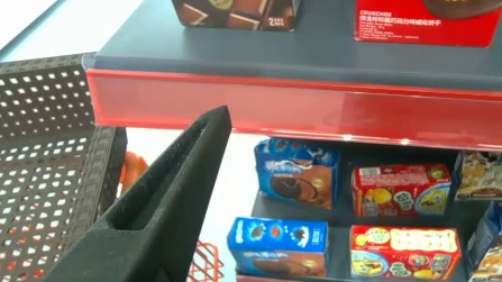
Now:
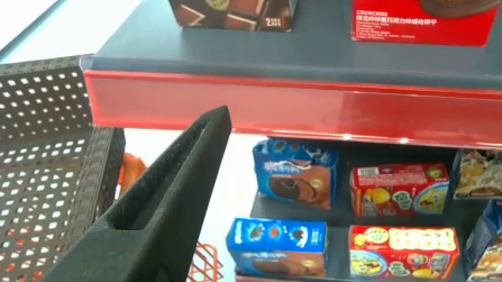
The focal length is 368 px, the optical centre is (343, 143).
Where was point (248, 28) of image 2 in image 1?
[251, 28]
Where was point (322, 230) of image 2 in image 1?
[323, 230]
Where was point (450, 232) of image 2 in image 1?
[452, 233]
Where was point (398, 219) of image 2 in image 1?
[399, 220]
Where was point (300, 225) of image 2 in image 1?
[301, 225]
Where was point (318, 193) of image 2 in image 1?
[319, 193]
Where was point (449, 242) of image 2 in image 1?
[451, 243]
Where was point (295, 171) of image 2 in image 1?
[297, 170]
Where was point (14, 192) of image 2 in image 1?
[15, 190]
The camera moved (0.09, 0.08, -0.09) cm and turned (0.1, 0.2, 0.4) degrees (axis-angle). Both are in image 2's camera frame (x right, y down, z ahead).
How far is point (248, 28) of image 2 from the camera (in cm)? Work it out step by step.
In image 1: (251, 28)
Lens distortion: small
Corrected for the turn = (251, 28) rotated by (-0.1, -0.2, -0.4) degrees = (249, 29)
Disparity in x = 249 - 248 = 1 px, too small to triangulate
Depth ≈ 26.7 cm
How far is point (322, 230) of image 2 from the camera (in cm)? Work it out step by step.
In image 1: (323, 230)
Lens distortion: small
Corrected for the turn = (323, 230) rotated by (-0.1, -0.2, -0.4) degrees = (322, 231)
Disparity in y = 231 - 230 = 1 px, too small to triangulate
Depth ≈ 51.2 cm
